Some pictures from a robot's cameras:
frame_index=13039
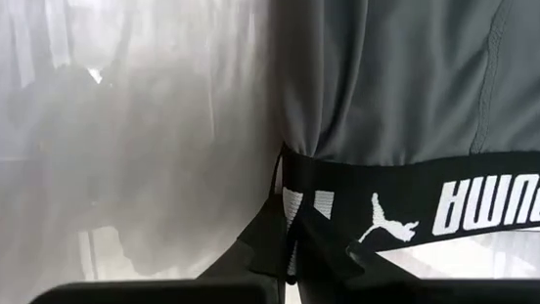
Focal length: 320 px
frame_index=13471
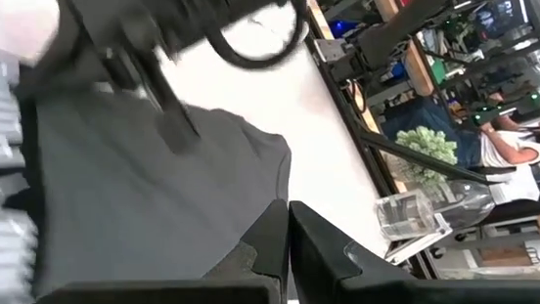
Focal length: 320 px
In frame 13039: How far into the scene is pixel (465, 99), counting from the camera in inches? 5.6 inches
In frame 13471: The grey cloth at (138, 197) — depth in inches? 10.9 inches
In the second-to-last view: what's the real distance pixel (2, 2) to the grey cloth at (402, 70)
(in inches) 5.3 inches
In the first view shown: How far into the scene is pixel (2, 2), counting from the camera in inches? 3.3 inches
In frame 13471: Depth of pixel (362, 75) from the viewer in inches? 25.9 inches
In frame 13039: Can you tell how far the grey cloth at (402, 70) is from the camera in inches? 5.1 inches
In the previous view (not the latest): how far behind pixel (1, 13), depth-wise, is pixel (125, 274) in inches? 0.9 inches
